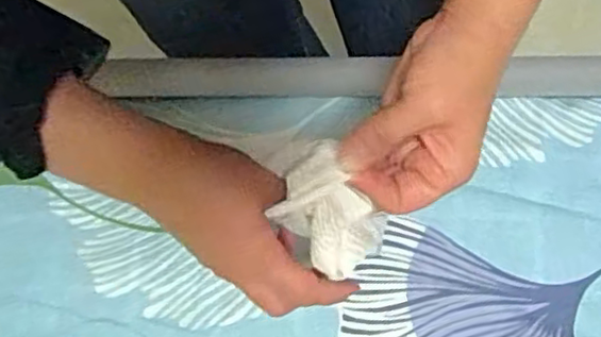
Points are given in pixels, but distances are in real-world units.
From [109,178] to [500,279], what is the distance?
12.48 inches

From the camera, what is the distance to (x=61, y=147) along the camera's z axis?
0.36 metres

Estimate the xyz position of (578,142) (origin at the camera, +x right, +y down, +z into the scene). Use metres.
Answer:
(0.240, -0.023, 0.562)

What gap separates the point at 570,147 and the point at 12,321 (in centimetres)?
48.6

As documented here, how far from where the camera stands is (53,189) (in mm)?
651

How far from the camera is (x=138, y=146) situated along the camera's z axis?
0.38 metres

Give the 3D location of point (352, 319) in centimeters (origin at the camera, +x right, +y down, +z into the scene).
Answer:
(4.5, 12.6, 57.1)

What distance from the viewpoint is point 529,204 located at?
0.56 metres

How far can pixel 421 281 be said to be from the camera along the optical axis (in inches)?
22.06

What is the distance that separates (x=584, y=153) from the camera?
558 millimetres

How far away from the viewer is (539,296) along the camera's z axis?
0.53m

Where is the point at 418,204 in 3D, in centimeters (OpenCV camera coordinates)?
(6.2, 1.9, 35.5)

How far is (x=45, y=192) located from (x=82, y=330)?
0.12 metres

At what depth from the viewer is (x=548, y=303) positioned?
1.744 feet

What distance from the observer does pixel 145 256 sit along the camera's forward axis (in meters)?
0.62
